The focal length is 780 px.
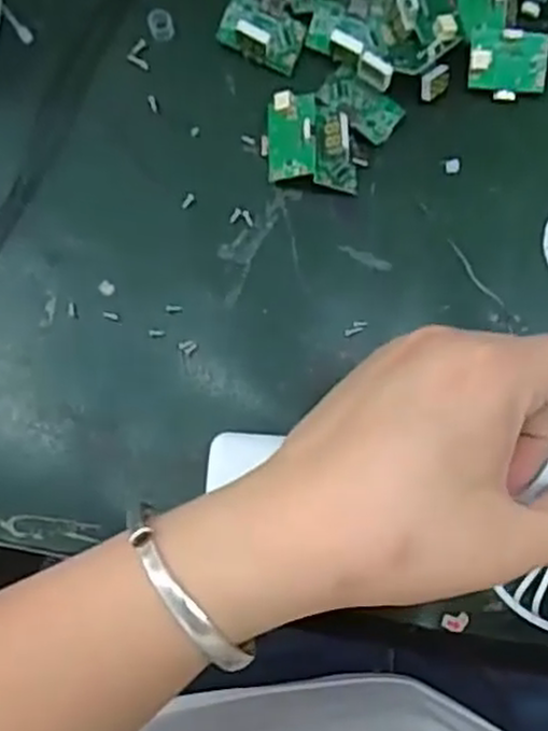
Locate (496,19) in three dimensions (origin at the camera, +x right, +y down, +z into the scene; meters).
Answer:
(0.089, -0.131, 0.331)

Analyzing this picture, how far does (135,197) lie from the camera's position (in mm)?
336

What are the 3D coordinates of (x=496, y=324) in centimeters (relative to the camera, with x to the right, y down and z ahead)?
(8.9, -1.6, 31.2)

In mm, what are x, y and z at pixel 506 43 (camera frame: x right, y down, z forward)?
(92, -122, 326)

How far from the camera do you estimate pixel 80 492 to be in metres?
0.31

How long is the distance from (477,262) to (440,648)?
0.715 feet

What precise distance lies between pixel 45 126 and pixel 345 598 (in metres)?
0.22

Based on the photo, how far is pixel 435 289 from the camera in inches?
12.56

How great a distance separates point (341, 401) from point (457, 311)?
89 mm

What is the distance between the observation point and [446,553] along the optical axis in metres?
0.22

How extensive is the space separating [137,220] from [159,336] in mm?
46

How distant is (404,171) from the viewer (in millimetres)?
331

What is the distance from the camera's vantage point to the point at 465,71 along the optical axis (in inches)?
13.02

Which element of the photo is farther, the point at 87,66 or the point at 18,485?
the point at 87,66

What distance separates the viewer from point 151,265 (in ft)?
1.08

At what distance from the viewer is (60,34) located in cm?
35.1

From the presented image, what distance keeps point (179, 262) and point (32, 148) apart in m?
0.07

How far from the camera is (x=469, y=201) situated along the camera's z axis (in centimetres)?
32.6

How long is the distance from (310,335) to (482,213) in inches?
3.34
